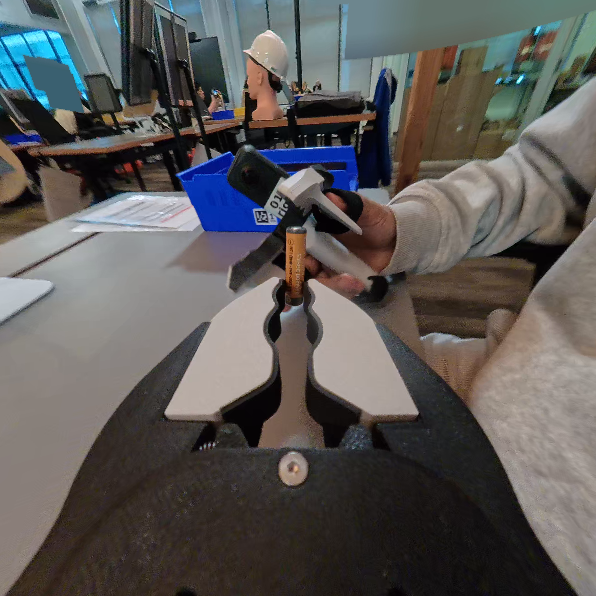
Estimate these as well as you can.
**Give the depth of point <325, 227> relative to the camera.
A: 399 millimeters B: 117 millimeters C: 216 millimeters**
C

**what is distance of point <558, 286> to the camera
A: 471 millimeters B: 98 millimeters C: 215 millimeters D: 1030 millimeters**
C

**3000 millimeters — is point <18, 15> closer than that to the camera?
A: Yes B: No**
B

**Which is nearest the camera out of point <583, 474> and point <197, 558>?
A: point <583, 474> B: point <197, 558>**
B

**Is point <377, 333> at a shallower depth than point <311, 183>?
A: No B: Yes**
B

**Any idea how far point <311, 183> is from point <325, 227>?
A: 68 millimeters B: 32 millimeters**
A

